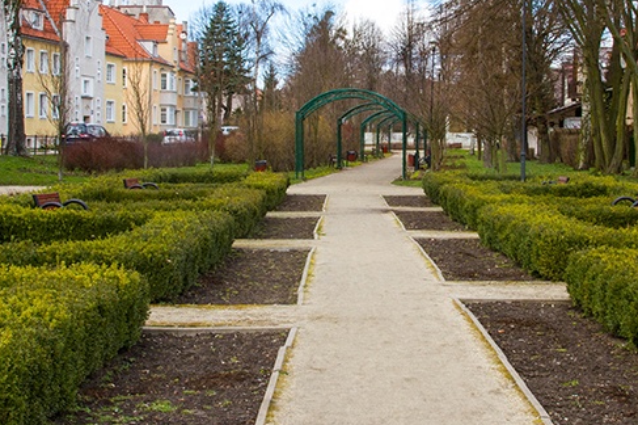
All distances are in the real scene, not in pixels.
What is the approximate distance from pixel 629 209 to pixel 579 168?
28.3 metres

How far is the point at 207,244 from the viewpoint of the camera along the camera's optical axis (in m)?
11.4

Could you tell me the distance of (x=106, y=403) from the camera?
6579 mm

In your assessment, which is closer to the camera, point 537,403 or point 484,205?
point 537,403

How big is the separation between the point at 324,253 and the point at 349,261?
3.10ft

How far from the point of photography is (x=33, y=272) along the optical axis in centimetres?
805

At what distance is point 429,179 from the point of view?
25500 millimetres

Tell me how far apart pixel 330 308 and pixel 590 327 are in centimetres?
253

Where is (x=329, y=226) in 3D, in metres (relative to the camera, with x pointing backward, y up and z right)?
(-18.13, -0.25, 0.20)

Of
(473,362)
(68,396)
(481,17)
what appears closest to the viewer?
(68,396)

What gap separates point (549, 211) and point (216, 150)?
3143 cm

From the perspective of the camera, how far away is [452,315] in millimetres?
9369

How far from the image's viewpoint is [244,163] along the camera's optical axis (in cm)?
4268

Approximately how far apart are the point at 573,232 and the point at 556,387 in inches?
187

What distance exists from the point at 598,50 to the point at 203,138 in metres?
20.9

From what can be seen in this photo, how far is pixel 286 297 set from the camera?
1053cm

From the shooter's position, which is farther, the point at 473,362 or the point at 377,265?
the point at 377,265

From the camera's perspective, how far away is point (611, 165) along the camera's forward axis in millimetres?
35734

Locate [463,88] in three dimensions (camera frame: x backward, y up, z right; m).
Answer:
(-32.45, 4.24, 4.94)

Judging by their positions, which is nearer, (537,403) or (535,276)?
(537,403)

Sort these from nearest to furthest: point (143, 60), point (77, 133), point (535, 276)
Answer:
1. point (535, 276)
2. point (77, 133)
3. point (143, 60)

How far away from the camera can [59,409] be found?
621 centimetres

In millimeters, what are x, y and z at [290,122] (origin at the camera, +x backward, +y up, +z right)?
(-38412, 3625, -1161)
